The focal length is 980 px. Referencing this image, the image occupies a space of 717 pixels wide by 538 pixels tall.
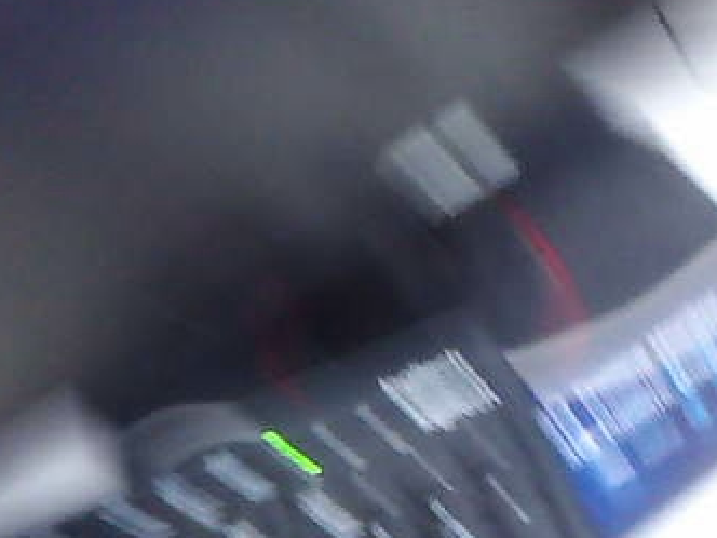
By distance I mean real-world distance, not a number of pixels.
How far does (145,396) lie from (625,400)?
0.187 metres

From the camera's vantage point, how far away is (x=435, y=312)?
0.360 meters

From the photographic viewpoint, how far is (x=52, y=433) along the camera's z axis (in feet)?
1.331

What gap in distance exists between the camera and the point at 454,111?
25.3 centimetres

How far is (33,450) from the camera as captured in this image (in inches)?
15.85

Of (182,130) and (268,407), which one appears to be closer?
(182,130)

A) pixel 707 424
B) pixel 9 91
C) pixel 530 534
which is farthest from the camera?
pixel 707 424

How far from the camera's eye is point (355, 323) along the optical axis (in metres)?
0.356

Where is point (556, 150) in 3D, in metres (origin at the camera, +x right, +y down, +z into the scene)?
(0.087, -0.052, 0.436)

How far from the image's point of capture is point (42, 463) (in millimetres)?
397

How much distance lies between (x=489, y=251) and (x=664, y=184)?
0.078 m

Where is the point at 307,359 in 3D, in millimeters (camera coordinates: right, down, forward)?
(-19, 34, 370)

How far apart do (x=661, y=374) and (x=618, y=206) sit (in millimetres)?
85

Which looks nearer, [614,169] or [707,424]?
[707,424]

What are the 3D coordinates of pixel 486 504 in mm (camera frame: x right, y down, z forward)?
(40, 73, 301)

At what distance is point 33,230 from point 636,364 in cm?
23.2

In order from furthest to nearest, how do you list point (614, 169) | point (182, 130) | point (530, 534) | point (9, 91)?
1. point (614, 169)
2. point (530, 534)
3. point (182, 130)
4. point (9, 91)

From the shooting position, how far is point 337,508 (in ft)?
1.023

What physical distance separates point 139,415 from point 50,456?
0.043 m

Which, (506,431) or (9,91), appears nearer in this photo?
(9,91)

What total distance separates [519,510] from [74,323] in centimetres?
14.9

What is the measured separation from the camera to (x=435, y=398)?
1.075ft

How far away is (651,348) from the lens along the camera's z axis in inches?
14.17
